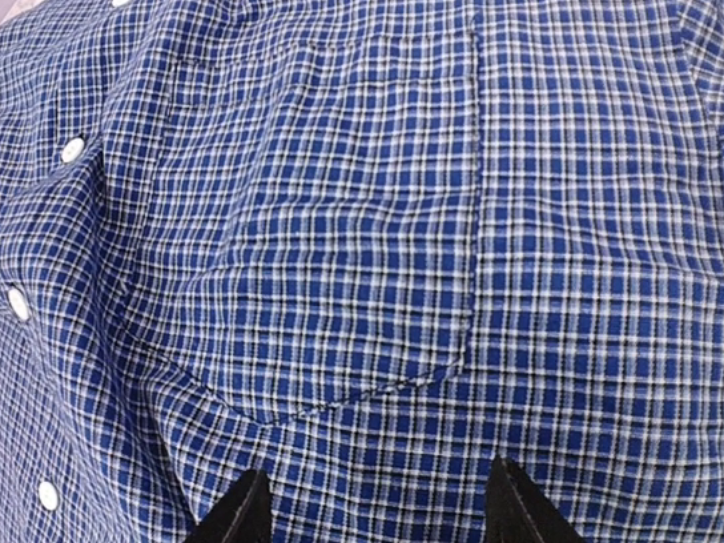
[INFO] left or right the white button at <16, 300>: left
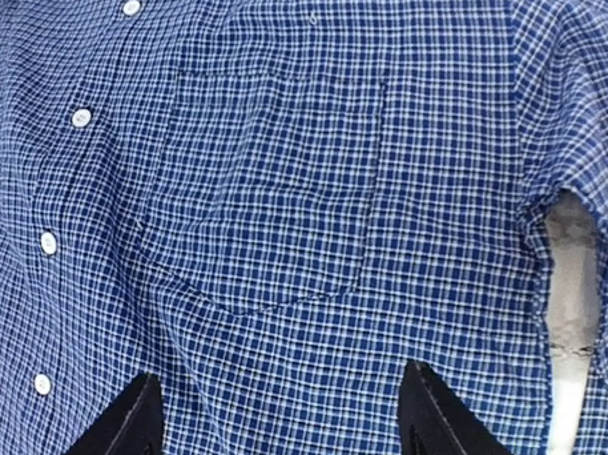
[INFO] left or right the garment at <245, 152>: left
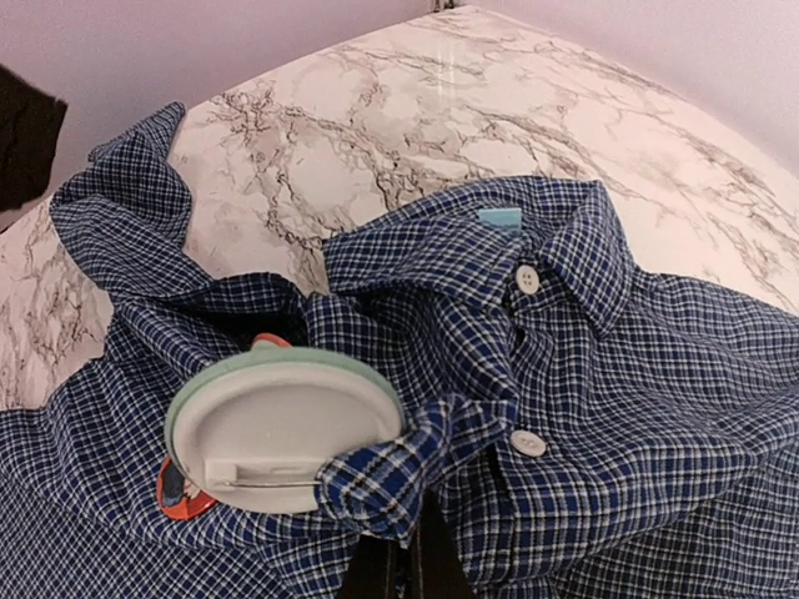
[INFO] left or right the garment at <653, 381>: right
